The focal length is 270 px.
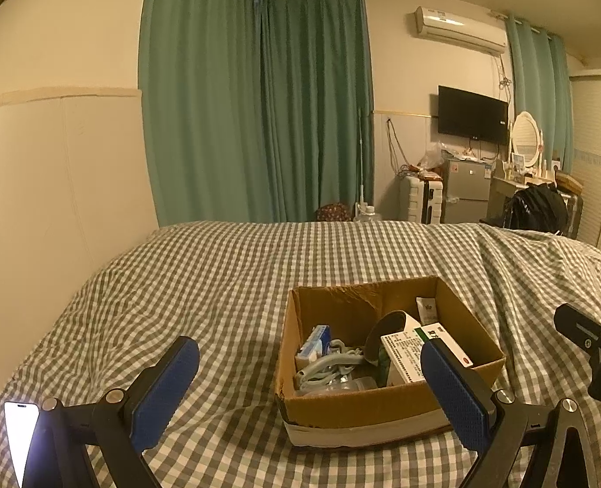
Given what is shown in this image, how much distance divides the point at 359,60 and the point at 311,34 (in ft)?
1.635

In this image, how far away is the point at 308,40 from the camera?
1.890m

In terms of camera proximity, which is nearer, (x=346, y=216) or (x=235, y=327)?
(x=235, y=327)

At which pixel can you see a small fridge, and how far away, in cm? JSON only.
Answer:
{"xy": [466, 189], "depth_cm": 174.8}

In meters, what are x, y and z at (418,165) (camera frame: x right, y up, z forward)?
(0.987, 0.681, 2.062)

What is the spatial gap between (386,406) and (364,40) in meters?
2.541

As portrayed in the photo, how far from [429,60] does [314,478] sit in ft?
8.723

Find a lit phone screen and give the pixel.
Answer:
(20, 436)

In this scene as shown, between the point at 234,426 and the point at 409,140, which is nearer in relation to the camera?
the point at 234,426

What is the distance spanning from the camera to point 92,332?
14.93 inches

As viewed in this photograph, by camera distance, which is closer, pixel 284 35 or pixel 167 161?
pixel 167 161

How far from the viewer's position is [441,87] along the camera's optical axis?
1.773m

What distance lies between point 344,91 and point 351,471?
8.047 feet

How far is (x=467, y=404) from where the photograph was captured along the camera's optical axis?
61 millimetres

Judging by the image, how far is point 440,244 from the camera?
1.992 feet

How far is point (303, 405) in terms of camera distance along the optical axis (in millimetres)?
186

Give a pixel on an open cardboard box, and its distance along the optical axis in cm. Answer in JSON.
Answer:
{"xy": [355, 405], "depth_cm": 18.5}

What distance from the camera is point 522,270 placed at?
1.385ft

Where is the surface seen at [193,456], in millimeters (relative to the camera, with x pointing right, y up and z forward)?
(-103, -195, 178)

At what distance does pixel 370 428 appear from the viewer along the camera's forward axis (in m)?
0.197

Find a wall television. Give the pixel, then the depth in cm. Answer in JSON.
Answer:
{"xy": [473, 115], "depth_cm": 179.3}
